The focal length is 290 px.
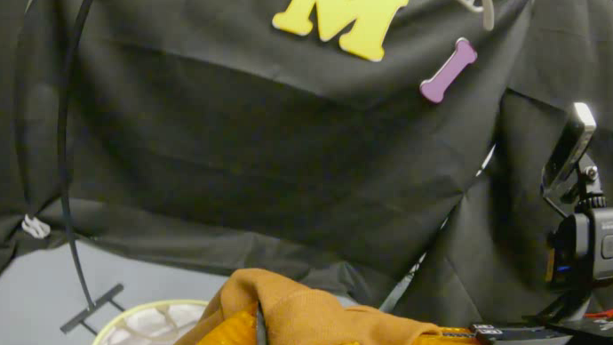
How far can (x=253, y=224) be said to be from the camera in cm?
108.6

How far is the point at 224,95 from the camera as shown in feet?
2.469

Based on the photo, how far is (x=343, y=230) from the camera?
1.144 meters

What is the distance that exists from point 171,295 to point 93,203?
0.494m

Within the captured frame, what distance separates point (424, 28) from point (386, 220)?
0.793 meters

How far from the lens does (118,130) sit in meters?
0.725

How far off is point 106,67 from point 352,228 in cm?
107.4

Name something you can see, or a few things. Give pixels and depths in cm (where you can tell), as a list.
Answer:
- laundry hamper (129, 340)
- black clothes rack (67, 149)
- brown garment (305, 314): 11.2 cm
- grey floor (22, 300)

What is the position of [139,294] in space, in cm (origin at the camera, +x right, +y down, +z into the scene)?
(-60.8, 50.8, 83.6)

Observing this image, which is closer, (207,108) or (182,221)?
(207,108)

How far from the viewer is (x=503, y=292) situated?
80.8cm

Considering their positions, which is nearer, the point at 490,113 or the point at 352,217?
the point at 490,113

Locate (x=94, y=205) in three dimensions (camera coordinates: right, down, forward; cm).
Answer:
(-78.1, 13.4, 85.0)

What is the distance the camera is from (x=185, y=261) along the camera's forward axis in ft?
3.415

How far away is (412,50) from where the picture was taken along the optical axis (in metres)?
0.766

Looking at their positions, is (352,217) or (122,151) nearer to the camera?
(122,151)

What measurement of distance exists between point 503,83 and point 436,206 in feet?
1.912

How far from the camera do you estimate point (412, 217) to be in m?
1.055
